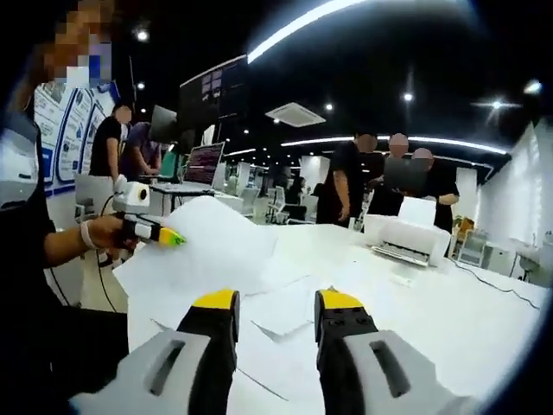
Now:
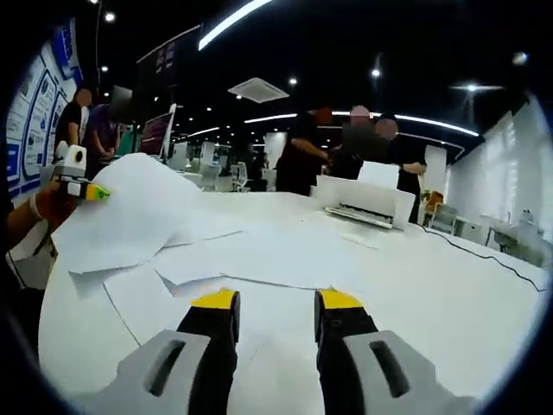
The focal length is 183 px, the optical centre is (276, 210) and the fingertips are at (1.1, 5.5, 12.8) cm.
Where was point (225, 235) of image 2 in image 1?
[296, 280]
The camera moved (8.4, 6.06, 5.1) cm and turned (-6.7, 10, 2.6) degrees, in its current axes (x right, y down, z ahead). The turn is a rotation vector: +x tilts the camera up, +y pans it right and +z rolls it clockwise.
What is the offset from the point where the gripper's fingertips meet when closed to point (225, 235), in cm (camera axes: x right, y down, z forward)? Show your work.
Match in image 1: (296, 280)
Lens distortion: too large to triangulate
Depth by eye ≈ 34.8 cm
Right of the camera ≈ -10.0 cm
Down from the camera ≈ 5.0 cm
From the fingertips = (right, down, depth) − fingertips = (-10.0, 5.0, 34.8) − (1.1, 5.5, 12.8) = (-11.1, -0.5, 22.0) cm
Between the fingers? no
